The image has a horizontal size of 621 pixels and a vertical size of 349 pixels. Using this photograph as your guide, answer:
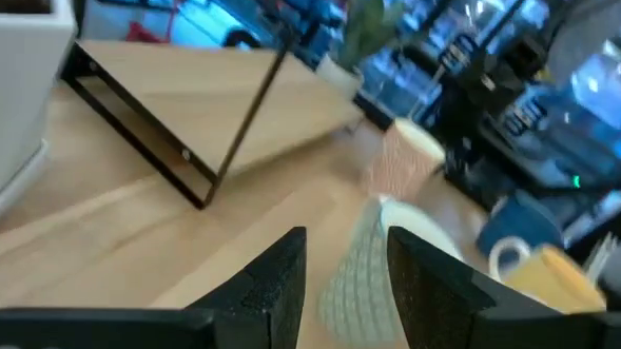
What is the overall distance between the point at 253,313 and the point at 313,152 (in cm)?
46.2

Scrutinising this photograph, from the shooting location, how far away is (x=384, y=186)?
47.9 cm

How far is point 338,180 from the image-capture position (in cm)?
48.7

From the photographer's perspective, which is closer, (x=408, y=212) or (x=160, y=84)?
(x=408, y=212)

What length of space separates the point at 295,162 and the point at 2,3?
1.086 ft

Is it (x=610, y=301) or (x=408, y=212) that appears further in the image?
(x=610, y=301)

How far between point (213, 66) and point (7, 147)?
287mm

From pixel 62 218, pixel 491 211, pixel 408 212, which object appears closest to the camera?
pixel 62 218

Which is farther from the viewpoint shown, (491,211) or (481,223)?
(491,211)

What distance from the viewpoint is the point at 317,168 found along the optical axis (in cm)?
48.5

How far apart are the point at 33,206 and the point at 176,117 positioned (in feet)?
0.430

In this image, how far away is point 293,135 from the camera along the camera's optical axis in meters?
0.417

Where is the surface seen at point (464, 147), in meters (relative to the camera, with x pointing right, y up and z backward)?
(0.339, 0.060, -0.747)

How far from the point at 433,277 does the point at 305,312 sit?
9.34 inches

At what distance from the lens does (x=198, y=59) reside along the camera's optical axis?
1.420 feet

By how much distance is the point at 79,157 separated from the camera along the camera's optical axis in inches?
11.19

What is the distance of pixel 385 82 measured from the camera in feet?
2.688

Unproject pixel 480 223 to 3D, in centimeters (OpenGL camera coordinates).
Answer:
(33.3, -9.5, -66.1)

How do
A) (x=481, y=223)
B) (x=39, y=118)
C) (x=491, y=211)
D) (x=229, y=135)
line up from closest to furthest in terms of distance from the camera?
(x=39, y=118) < (x=229, y=135) < (x=481, y=223) < (x=491, y=211)

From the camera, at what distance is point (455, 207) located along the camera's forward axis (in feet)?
2.153

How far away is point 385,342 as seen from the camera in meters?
0.273

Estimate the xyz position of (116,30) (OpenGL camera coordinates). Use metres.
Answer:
(-1.288, 0.959, -2.272)

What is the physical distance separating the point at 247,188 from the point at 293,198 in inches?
2.32
